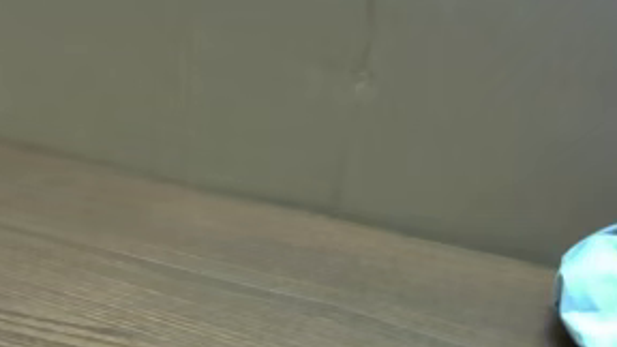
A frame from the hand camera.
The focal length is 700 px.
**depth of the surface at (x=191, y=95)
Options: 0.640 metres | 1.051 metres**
0.640 metres

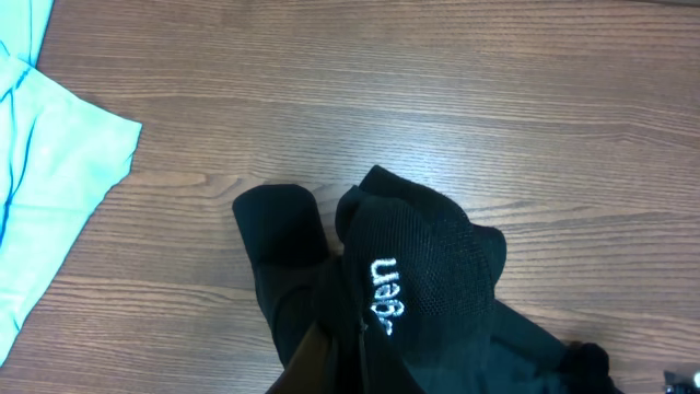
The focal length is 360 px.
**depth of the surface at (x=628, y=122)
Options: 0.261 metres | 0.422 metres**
0.422 metres

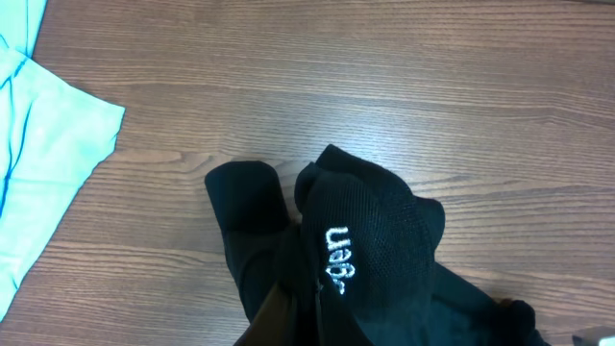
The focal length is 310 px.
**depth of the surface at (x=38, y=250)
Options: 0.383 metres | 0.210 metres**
0.383 metres

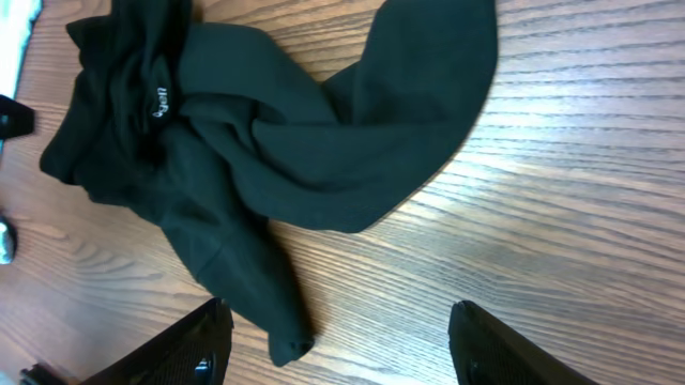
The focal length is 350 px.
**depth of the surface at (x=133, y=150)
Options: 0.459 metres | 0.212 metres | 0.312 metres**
0.312 metres

